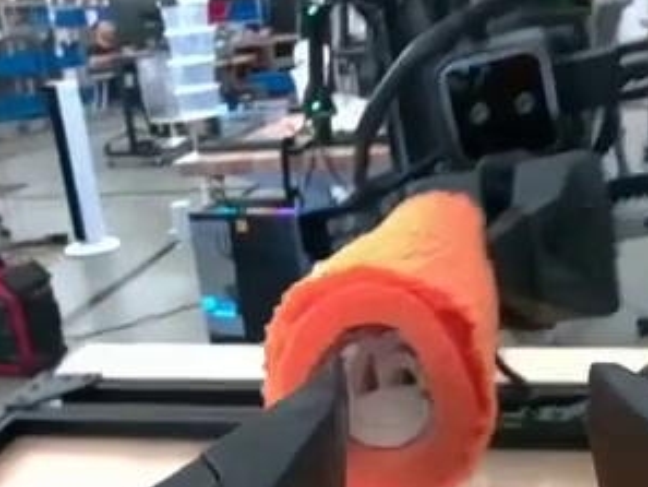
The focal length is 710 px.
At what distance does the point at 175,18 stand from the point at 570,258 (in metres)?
3.952

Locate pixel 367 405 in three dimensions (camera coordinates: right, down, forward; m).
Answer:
(0.007, 0.025, 0.110)

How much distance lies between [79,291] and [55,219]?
1.230m

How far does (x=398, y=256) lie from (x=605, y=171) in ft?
0.529

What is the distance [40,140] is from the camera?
20.017ft

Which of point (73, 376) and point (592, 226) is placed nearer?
point (592, 226)

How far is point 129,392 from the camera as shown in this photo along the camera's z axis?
668 millimetres

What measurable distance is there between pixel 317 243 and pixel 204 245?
2.316 m

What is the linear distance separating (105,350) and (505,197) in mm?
602

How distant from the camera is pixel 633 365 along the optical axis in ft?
1.984

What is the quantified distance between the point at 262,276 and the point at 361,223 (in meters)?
2.206

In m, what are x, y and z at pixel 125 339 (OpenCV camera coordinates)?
(-0.782, 0.388, 2.916)

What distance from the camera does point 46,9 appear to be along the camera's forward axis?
494.9cm

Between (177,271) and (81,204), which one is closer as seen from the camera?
(177,271)

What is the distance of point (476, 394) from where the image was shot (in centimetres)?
10.2

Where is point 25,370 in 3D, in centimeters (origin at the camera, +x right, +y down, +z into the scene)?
(-107.1, 46.3, 267.2)

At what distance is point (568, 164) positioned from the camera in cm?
24.1

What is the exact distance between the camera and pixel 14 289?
101.93 inches

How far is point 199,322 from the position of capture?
3.017 meters

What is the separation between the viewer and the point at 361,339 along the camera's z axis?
0.110 meters

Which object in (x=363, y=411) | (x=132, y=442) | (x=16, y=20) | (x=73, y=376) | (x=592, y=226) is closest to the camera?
(x=363, y=411)

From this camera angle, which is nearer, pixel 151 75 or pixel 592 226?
pixel 592 226

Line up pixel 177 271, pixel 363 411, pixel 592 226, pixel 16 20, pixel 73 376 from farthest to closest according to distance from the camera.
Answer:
1. pixel 16 20
2. pixel 177 271
3. pixel 73 376
4. pixel 592 226
5. pixel 363 411
